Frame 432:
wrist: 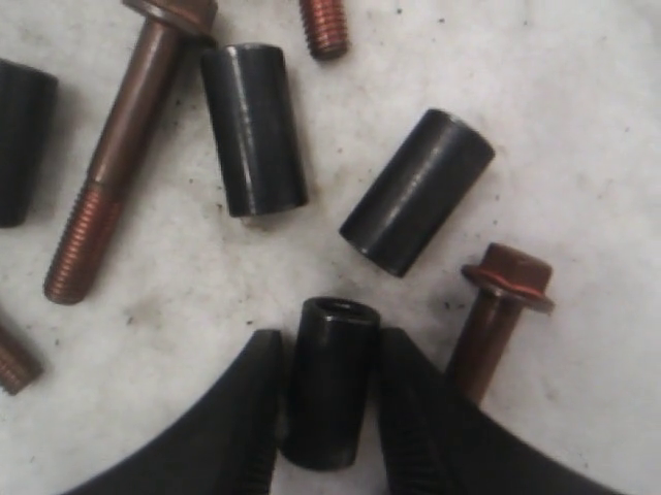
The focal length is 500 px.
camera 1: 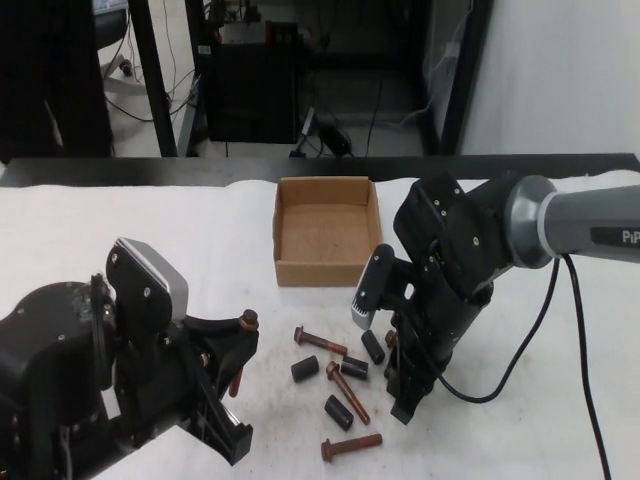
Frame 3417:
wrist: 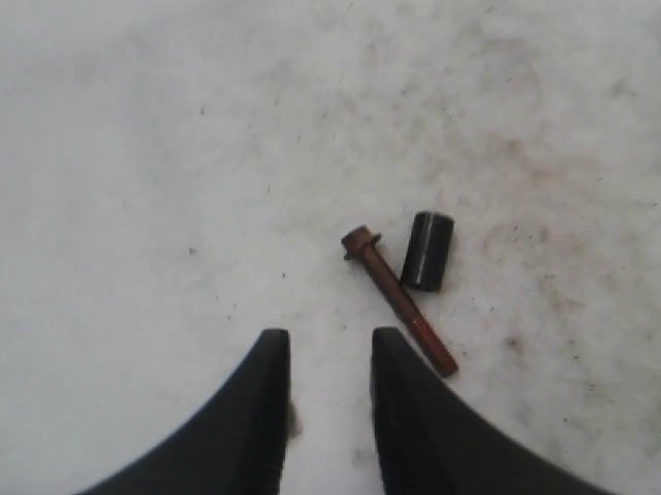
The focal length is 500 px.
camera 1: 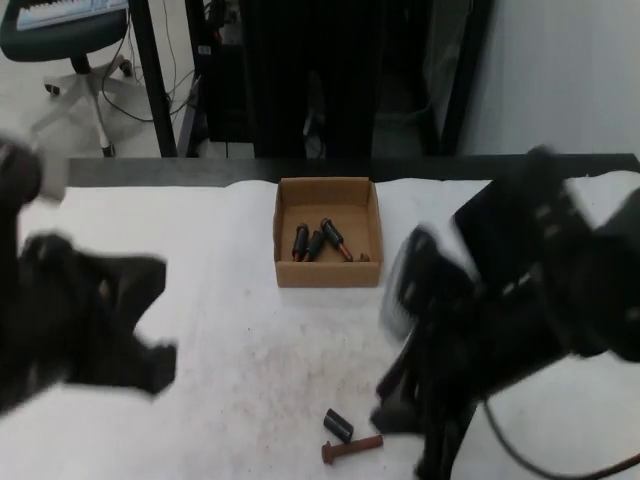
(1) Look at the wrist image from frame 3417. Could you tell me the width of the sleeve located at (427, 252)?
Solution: 0.02 m
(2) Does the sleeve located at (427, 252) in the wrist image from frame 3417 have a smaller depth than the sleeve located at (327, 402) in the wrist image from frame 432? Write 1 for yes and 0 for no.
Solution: 0
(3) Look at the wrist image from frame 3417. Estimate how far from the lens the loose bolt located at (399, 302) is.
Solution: 0.22 m
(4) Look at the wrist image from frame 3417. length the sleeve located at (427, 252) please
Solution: 0.04 m
